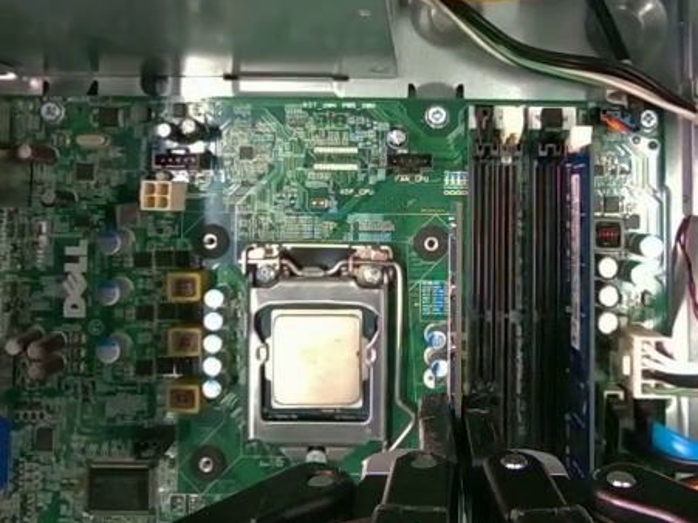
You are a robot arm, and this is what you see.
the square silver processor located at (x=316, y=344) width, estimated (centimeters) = 3
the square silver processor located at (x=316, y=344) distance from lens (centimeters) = 20
